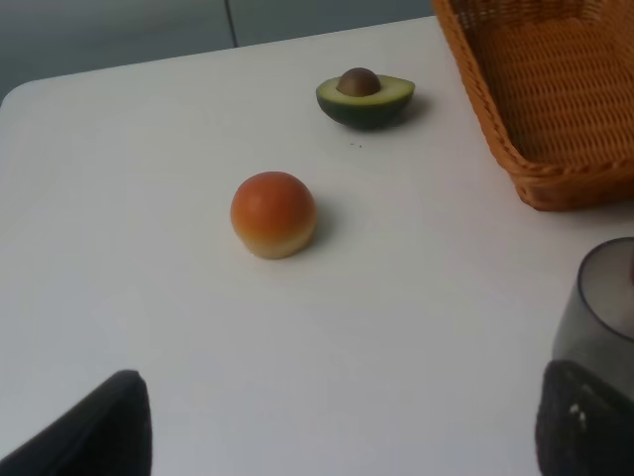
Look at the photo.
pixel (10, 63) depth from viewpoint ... 69.8 centimetres
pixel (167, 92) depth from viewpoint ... 61.0 centimetres
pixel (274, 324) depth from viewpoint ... 43.5 centimetres
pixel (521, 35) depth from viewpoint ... 59.1 centimetres
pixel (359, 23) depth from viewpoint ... 71.5 centimetres
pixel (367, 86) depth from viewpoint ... 52.5 centimetres
